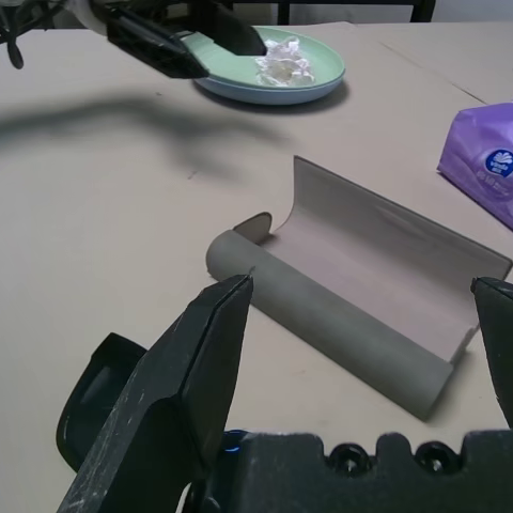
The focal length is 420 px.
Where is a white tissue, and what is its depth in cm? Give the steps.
Position in the image: (284, 68)
Endpoints: (257, 63), (308, 60)
Size in pixels = sqrt((308 - 257)^2 + (63 - 60)^2) = 51 px
Physical size ≈ 5.7 cm
Depth = focal length * physical size / size in pixels = 420 * 5.7 / 51 = 46.9 cm
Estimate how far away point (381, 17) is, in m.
1.577
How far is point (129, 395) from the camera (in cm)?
7.6
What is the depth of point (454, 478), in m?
0.056
